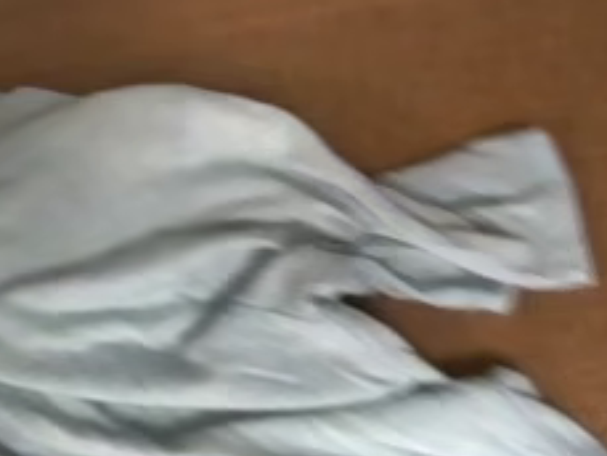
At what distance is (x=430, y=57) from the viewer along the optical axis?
0.422 meters

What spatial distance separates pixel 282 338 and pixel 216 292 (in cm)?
4.0

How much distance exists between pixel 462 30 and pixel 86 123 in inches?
7.67

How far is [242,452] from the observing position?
1.289 feet

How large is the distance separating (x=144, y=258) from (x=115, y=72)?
10.4cm

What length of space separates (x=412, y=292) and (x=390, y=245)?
25 mm

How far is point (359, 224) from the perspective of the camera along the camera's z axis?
0.403 metres

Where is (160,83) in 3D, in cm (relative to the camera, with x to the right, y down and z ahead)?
(-7.2, -7.4, 45.3)

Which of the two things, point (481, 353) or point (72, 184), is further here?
point (72, 184)

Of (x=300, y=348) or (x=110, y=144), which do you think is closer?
(x=300, y=348)

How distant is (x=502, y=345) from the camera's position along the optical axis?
0.379 meters

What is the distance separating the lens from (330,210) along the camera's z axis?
16.06 inches

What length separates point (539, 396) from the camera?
1.211 feet

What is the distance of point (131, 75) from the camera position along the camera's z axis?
458 mm

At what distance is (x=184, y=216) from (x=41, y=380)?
0.339ft

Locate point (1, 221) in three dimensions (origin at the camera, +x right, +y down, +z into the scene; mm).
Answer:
(-149, -3, 447)

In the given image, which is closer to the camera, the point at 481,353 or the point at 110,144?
the point at 481,353

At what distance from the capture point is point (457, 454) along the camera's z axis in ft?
1.213

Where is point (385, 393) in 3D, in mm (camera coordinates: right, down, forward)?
(38, 74, 383)

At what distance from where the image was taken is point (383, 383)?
1.262 feet

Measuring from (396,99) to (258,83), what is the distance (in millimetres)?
71
